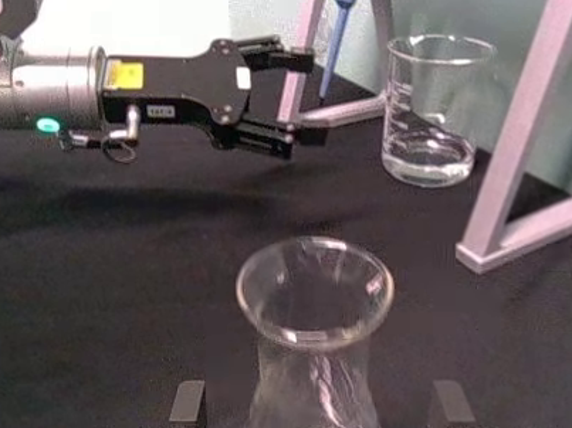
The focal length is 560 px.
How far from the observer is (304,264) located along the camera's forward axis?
0.619 feet

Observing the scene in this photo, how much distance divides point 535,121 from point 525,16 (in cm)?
19.4

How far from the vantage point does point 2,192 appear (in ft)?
1.681

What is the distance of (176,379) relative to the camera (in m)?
0.319

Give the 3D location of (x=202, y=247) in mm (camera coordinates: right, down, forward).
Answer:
(-64, 26, 432)

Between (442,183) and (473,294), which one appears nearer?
(473,294)

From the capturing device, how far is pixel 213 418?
0.971 feet

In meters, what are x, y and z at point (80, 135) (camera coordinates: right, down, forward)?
(-0.140, -0.054, 0.383)

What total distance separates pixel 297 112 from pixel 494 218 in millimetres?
282

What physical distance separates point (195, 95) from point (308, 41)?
0.232 m

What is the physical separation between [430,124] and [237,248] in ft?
0.661

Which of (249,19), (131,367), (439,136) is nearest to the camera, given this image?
(131,367)

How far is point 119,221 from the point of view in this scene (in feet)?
1.527

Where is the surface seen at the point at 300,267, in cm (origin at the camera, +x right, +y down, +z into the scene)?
(0.5, 1.8, 18.9)

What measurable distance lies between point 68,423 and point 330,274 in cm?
19.1

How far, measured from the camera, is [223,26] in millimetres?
1043

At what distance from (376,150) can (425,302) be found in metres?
0.239

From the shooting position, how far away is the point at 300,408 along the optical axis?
0.178 meters

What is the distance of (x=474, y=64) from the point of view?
44.9 cm

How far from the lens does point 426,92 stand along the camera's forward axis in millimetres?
468

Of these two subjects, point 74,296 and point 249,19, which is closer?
point 74,296

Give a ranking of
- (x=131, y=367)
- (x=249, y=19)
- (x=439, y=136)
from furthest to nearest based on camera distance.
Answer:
(x=249, y=19)
(x=439, y=136)
(x=131, y=367)

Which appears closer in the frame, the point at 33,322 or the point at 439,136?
the point at 33,322
